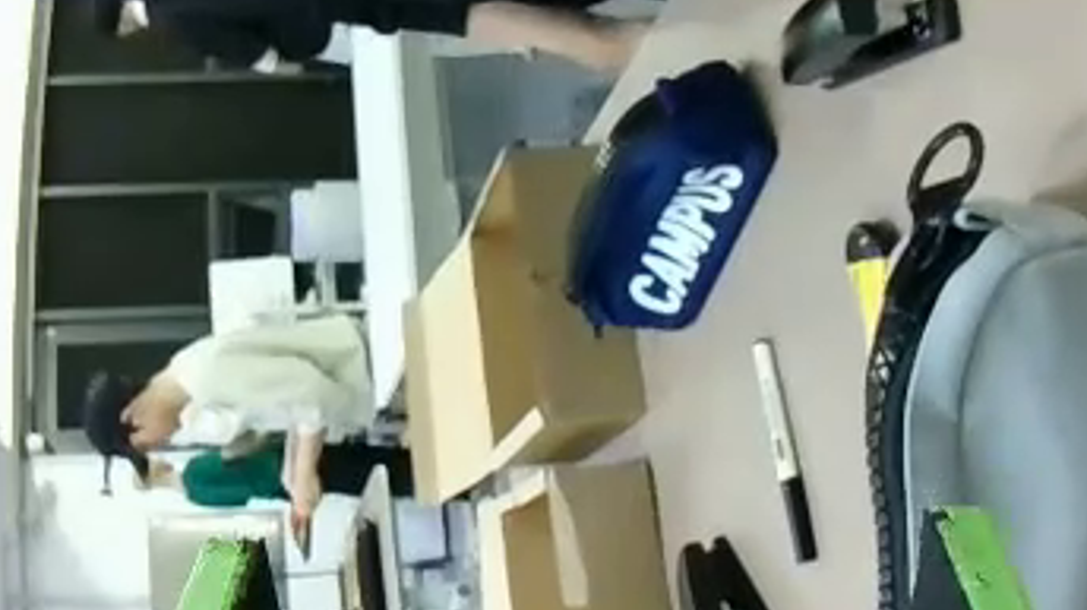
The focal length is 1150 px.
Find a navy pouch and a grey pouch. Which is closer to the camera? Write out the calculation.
Navy pouch: at (690, 156), depth ≈ 66.9 cm
Grey pouch: at (1006, 339), depth ≈ 37.2 cm
Depths: 37.2 < 66.9
Closer: grey pouch
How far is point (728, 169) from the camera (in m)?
0.677
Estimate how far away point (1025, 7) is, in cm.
43.8
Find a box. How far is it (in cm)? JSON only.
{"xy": [576, 602], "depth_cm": 84.1}
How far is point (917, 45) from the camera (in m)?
0.512
